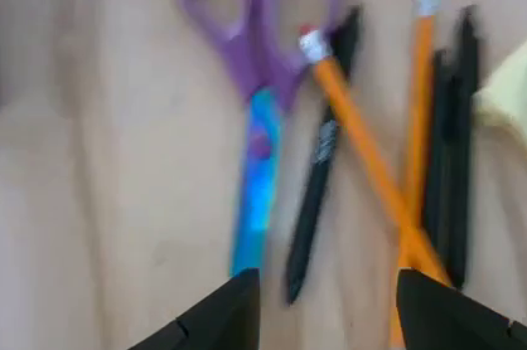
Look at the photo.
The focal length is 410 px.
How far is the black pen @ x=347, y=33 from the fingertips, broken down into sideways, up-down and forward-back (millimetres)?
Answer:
Go 16mm right, 72mm up and 126mm forward.
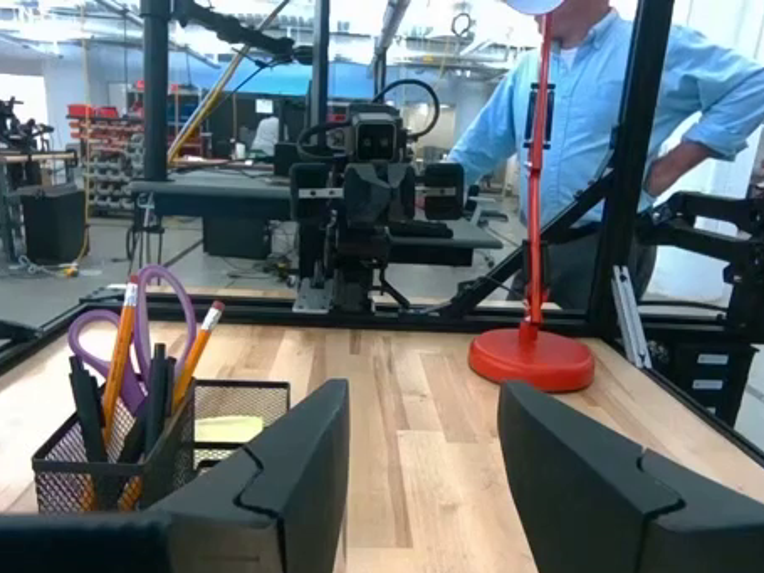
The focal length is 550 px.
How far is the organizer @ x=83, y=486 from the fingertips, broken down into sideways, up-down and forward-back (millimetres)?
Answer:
Go 167mm left, 131mm down and 139mm forward.
